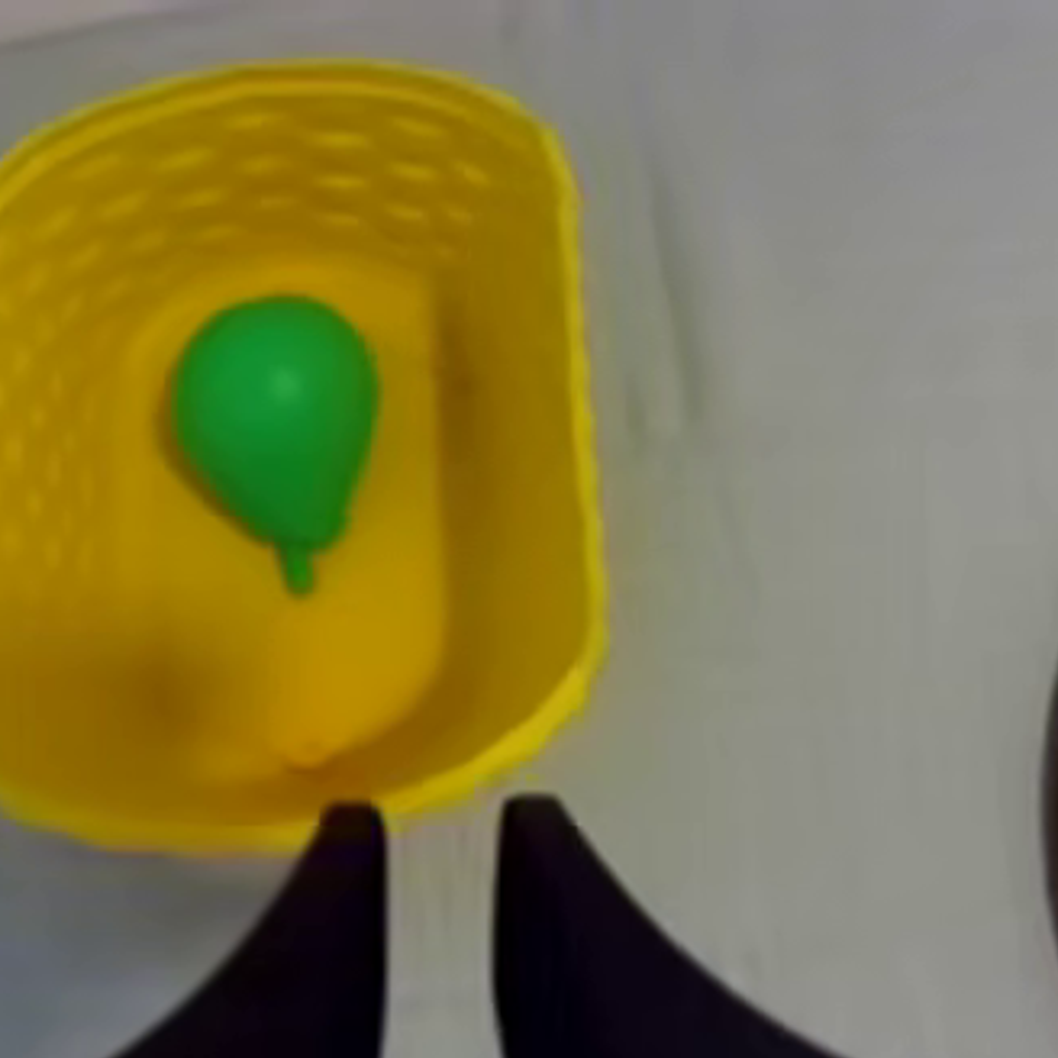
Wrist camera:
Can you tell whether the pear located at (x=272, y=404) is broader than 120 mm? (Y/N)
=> N
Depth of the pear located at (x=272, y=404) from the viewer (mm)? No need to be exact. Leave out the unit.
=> 384
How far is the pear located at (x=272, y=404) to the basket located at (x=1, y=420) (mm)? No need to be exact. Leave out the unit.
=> 87
